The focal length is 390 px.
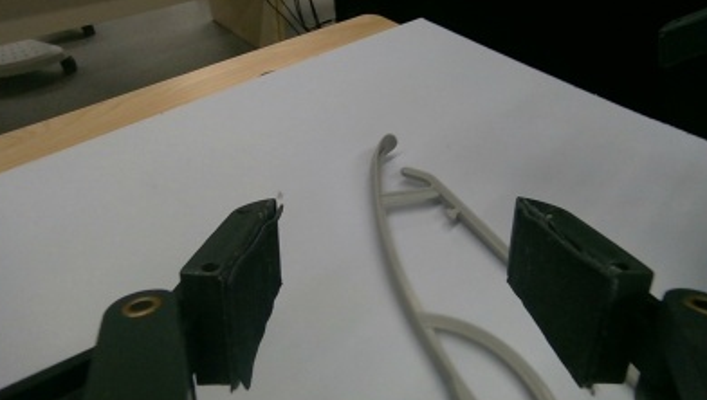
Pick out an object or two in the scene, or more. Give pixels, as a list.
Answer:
- hanger [392,258]

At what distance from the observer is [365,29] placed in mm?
578

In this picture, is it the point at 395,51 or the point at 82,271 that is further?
the point at 395,51

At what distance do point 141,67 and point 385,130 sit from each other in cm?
157.6

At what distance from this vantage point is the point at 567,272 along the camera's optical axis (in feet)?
0.257

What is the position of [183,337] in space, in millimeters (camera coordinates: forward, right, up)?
(61, -27, -22)

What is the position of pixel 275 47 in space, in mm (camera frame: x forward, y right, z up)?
(534, -107, 207)

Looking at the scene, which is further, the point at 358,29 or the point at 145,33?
the point at 145,33

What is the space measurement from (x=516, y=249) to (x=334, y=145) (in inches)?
11.24

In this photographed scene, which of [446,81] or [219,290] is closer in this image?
[219,290]

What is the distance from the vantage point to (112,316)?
65 millimetres

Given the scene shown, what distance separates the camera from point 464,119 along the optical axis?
40.6 cm

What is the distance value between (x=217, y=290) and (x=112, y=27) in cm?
223.1

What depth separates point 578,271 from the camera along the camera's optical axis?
7.5 centimetres

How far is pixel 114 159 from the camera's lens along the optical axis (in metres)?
0.343

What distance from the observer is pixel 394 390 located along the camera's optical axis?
220 mm

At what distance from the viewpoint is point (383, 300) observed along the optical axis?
0.848 feet

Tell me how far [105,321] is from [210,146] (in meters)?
0.317
